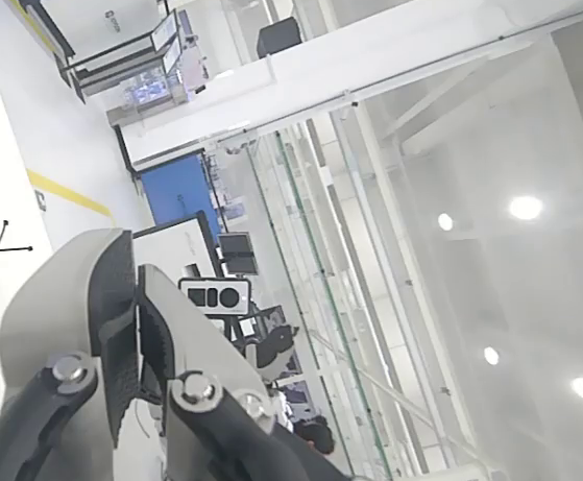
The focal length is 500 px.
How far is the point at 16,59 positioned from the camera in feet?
7.290

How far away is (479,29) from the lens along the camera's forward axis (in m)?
3.605

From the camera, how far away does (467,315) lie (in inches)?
190.01

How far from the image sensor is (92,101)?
3.928 meters

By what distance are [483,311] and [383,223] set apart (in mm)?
1215

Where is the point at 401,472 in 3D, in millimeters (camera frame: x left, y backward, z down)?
(-1078, -5455, 2454)

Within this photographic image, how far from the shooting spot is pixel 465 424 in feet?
16.972

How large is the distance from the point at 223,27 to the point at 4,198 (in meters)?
5.326

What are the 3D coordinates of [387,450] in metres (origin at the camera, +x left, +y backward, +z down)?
(-0.944, -5.443, 2.231)

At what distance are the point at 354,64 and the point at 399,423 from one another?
146.32 inches

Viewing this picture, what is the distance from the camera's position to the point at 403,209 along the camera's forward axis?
17.332ft

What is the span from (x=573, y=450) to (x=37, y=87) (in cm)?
455.6

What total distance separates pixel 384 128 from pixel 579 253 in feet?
6.912

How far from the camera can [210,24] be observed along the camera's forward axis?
17.213ft

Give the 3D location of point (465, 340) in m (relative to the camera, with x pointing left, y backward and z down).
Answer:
(-1.469, -4.920, 0.918)

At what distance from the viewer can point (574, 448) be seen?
13.715 feet

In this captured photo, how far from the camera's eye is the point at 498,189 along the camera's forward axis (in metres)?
4.257

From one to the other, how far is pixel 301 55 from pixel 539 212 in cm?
197.5
